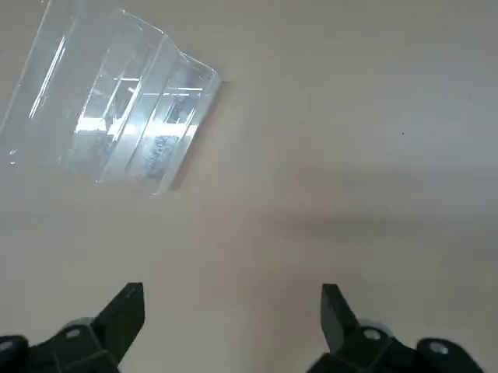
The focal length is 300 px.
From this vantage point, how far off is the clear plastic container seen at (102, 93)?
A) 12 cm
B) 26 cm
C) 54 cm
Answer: C
